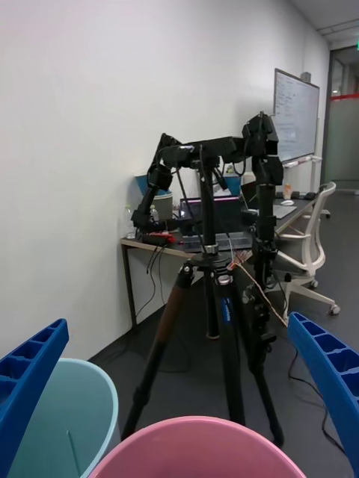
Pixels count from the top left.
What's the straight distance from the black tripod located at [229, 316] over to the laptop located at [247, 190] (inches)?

66.7

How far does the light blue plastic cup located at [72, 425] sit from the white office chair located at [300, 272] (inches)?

76.4

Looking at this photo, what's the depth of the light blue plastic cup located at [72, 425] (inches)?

13.0

